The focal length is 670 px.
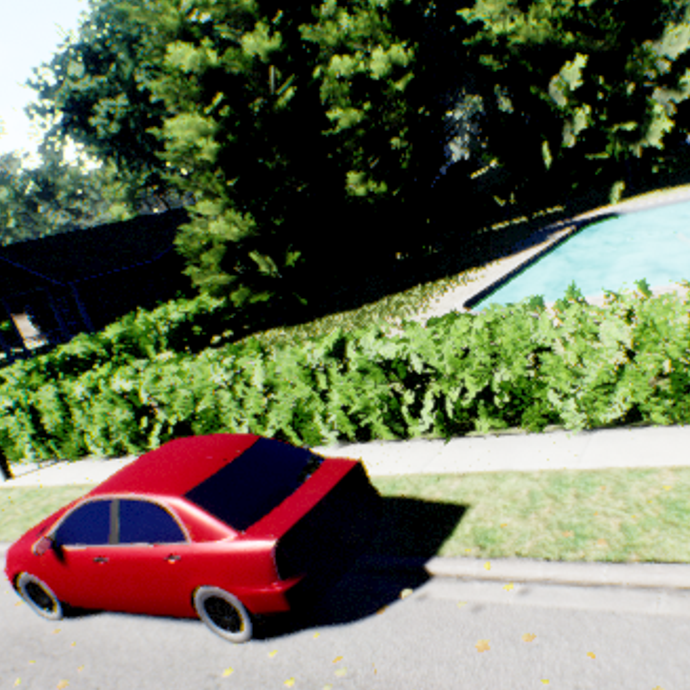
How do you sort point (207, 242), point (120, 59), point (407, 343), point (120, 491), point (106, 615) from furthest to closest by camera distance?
point (120, 59) → point (207, 242) → point (407, 343) → point (106, 615) → point (120, 491)

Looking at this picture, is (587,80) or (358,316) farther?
(587,80)

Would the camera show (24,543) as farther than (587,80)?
No

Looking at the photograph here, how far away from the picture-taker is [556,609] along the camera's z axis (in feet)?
18.4

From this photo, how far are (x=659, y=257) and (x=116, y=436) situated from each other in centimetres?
2560

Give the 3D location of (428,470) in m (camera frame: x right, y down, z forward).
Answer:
(1.19, 1.76, 9.17)

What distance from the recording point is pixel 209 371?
1239cm

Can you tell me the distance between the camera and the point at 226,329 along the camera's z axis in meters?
27.7

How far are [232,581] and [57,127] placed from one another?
1974 inches

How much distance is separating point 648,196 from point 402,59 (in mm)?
15260

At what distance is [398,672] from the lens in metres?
5.53

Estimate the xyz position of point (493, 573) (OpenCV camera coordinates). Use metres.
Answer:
(1.48, 2.28, 6.37)

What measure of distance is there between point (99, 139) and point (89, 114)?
2.39 m

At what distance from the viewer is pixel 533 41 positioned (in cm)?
3707

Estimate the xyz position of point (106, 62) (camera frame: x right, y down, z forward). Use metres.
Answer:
(-14.15, -17.15, 46.09)

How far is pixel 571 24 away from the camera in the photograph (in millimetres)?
36547

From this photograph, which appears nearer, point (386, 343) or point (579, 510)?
point (579, 510)

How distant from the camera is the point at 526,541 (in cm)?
661

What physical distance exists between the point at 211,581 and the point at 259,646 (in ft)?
2.66

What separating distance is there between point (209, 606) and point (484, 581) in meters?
2.75

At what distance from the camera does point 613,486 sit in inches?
279

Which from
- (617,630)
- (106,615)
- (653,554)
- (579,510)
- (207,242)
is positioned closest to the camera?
(617,630)

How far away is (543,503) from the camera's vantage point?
23.8 feet
